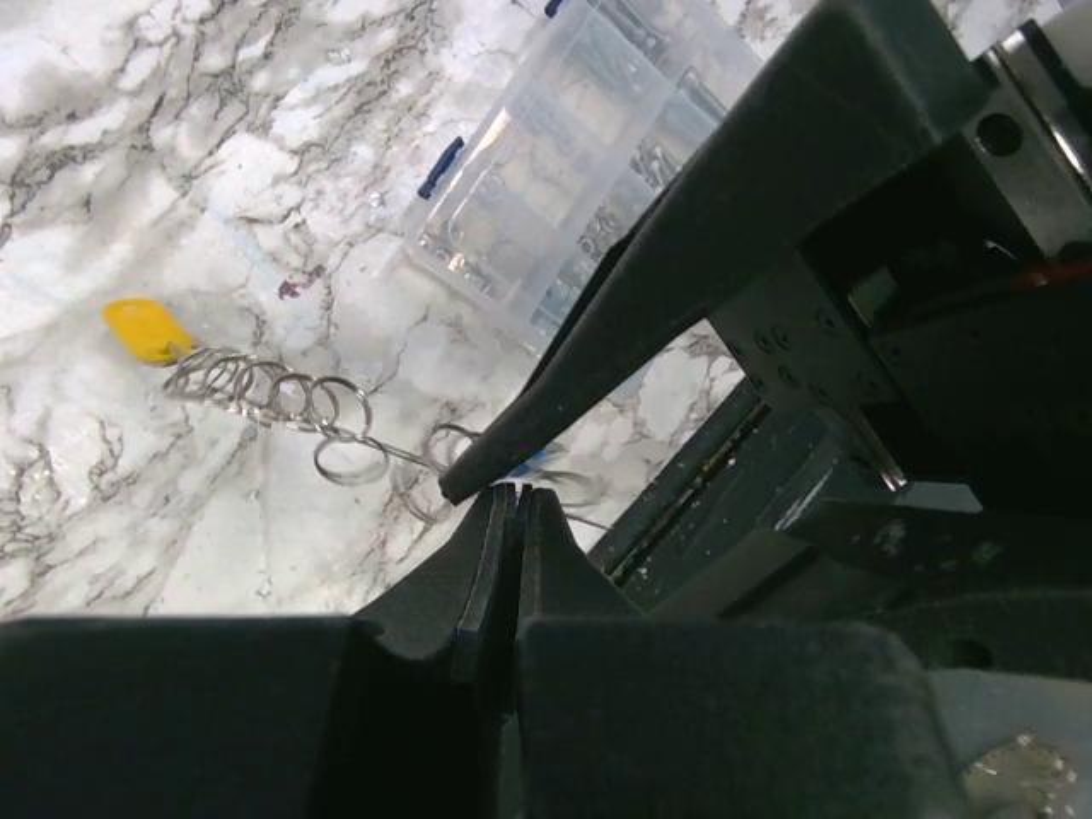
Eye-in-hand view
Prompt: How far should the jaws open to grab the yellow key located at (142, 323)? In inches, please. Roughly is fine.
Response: approximately 1 in

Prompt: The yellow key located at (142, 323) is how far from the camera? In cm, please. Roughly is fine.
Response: approximately 29 cm

